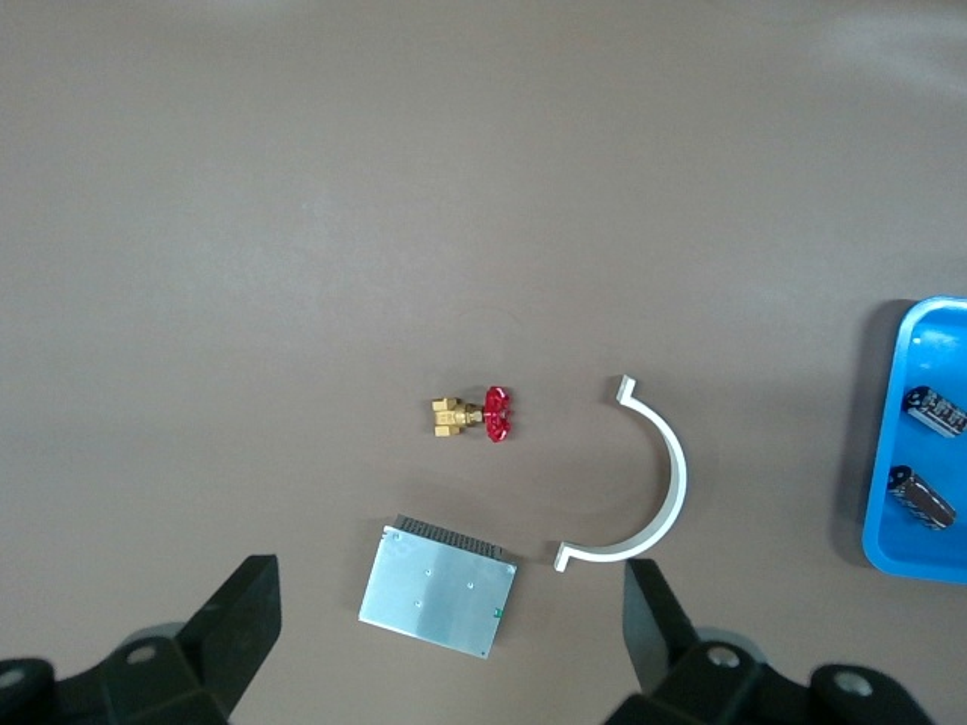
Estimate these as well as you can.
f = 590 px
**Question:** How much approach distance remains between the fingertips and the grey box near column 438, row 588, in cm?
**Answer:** About 37.3 centimeters, forward only.

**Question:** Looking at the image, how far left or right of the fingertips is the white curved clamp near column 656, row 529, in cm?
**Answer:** About 17.0 centimeters to the right.

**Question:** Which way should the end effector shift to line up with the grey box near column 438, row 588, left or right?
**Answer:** It's left for the grey box near column 438, row 588.

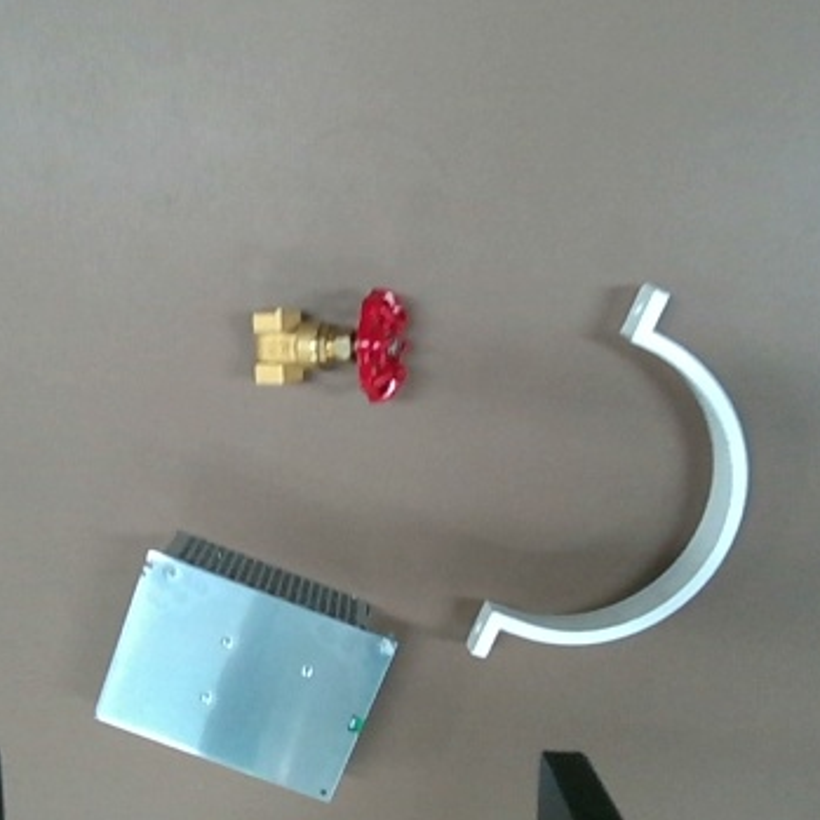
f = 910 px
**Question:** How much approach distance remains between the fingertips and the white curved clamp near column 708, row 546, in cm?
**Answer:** About 27.9 centimeters, forward only.

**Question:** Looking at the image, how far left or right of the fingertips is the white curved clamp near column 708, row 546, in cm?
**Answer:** About 19.5 centimeters to the right.

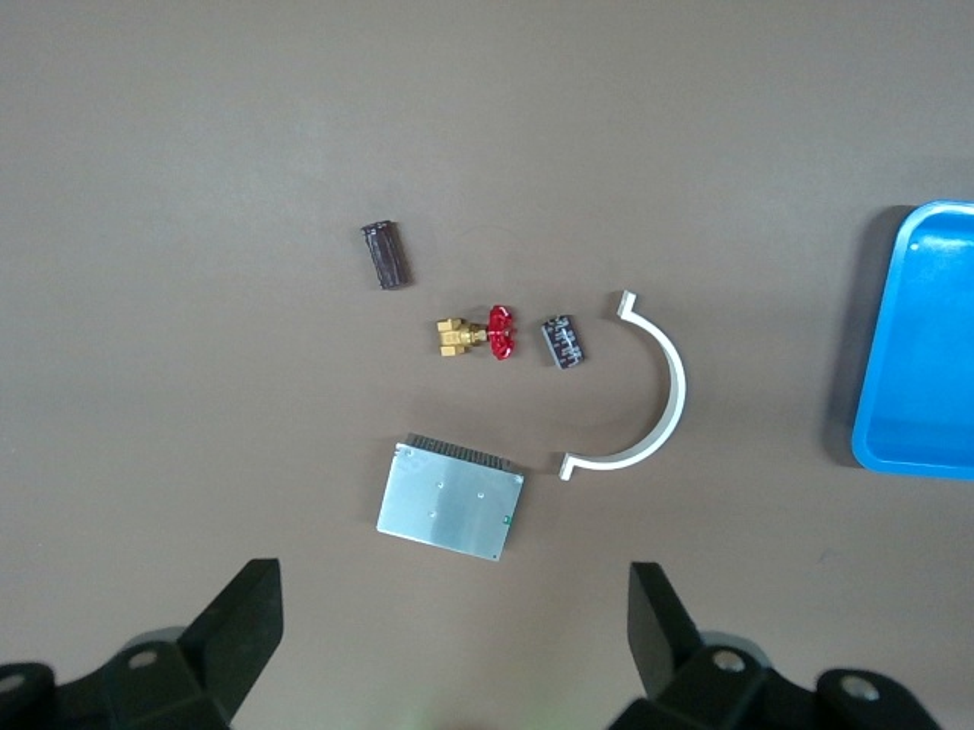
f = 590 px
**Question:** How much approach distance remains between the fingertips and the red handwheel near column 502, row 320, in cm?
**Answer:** About 39.3 centimeters, forward only.

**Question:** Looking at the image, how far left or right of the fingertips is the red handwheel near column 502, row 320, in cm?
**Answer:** About 2.0 centimeters to the right.

